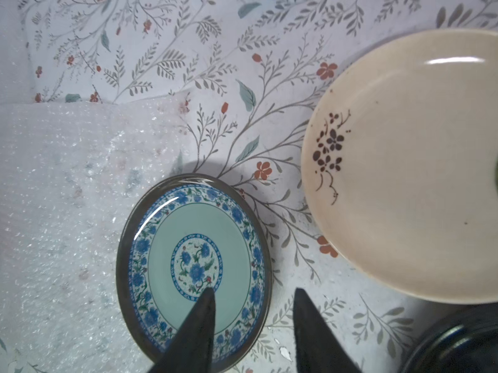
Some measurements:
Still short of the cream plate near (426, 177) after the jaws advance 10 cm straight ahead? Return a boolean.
False
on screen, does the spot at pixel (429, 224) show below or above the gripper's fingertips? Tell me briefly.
In the photo, the spot at pixel (429, 224) is above the gripper's fingertips.
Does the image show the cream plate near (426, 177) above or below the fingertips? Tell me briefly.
The cream plate near (426, 177) appears above the fingertips in the image.
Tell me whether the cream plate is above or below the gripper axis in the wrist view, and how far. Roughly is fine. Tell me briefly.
Should be 3 cm up.
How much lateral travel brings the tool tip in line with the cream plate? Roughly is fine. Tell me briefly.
Maybe 11 cm to the right.
